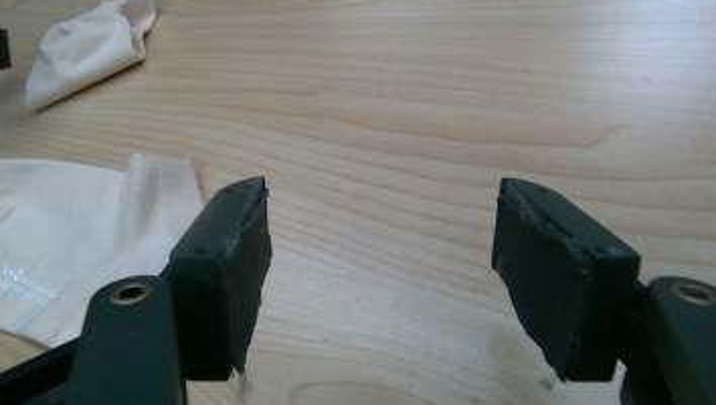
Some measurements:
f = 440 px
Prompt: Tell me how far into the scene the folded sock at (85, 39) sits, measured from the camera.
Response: 27.8cm

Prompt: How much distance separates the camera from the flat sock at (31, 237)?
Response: 21.0cm

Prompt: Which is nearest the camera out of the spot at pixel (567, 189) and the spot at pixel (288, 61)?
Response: The spot at pixel (567, 189)

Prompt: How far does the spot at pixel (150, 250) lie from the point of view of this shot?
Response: 18.6cm

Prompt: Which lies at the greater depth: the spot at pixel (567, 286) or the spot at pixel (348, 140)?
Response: The spot at pixel (348, 140)

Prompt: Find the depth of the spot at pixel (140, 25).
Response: 31.1cm

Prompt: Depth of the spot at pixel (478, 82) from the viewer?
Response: 19.6cm

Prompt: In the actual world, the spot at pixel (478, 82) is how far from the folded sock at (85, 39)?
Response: 25.1cm

